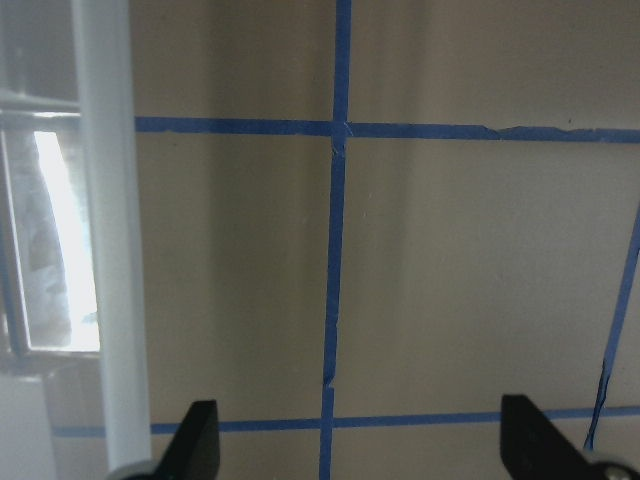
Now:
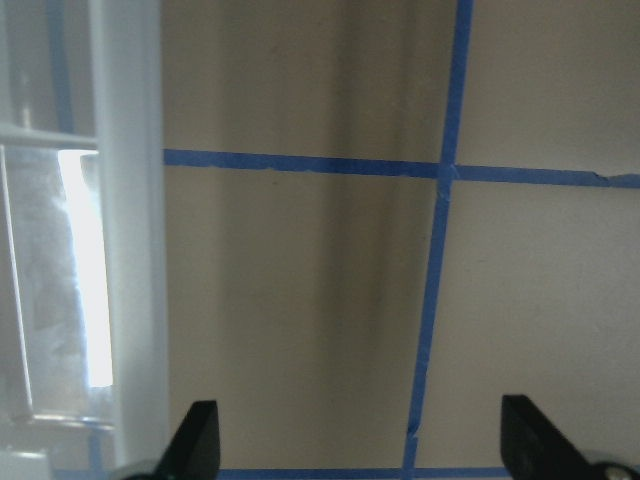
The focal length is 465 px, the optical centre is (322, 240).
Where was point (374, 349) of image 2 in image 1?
[285, 303]
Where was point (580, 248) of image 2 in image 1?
[476, 200]
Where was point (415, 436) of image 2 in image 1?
[331, 386]
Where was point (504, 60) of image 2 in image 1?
[386, 19]
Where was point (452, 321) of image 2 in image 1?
[358, 274]
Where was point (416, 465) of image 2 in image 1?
[335, 415]
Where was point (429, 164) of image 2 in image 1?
[322, 122]
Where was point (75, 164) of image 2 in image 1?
out of view
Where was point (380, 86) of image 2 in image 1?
[268, 47]
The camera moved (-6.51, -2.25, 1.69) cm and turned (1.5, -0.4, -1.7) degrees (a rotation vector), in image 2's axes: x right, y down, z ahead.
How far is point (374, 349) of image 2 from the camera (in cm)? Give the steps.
Same point in image 1: (285, 303)
Lens distortion: small
Without the rotation = (285, 303) rotated by (-1.5, 0.4, 1.7) degrees = (286, 314)
Parallax in x = 286 - 374 = -88 px
Pixels from centre = 286 - 322 = -36 px
Depth = (focal length · move right - pixels from centre · move ahead) / parallax = (465 · (-6.51) - (-36) · 1.69) / (-88) = (-3027.15 - (-60.84)) / (-88) = -2966.31 / (-88) = 33.7 cm
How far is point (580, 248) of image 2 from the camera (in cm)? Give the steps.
Same point in image 1: (476, 200)
Lens distortion: small
Without the rotation = (476, 200) rotated by (-1.5, 0.4, 1.7) degrees = (480, 217)
Parallax in x = 480 - 580 = -100 px
Pixels from centre = 480 - 322 = 158 px
Depth = (focal length · move right - pixels from centre · move ahead) / parallax = (465 · (-6.51) - 158 · 1.69) / (-100) = (-3027.15 - 267.02) / (-100) = -3294.17 / (-100) = 32.9 cm
